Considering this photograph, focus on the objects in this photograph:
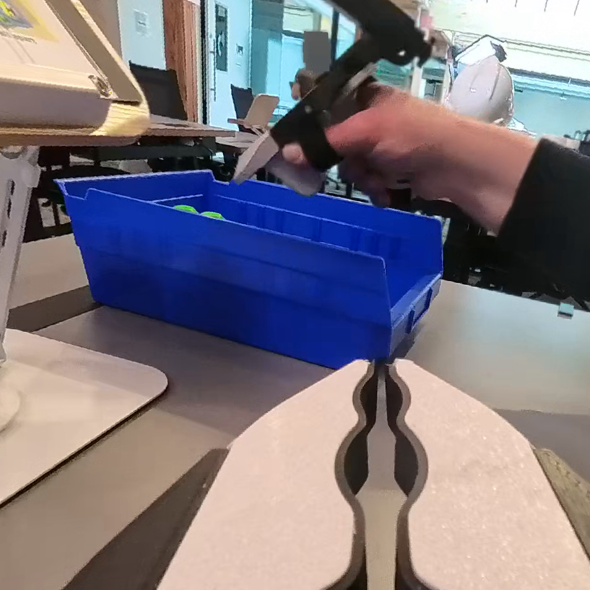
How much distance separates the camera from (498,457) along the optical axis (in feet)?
0.271

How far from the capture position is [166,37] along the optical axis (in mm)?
4562

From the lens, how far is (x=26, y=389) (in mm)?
345

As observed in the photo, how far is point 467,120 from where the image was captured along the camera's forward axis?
0.406 meters

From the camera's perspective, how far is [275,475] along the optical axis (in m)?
0.085

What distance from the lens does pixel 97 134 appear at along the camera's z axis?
1.083 feet

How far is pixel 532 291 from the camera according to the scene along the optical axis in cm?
215.8

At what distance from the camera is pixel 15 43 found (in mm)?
319

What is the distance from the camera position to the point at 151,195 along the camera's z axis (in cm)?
56.7

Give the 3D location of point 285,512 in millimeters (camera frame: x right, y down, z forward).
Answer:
(-1, 35, 76)
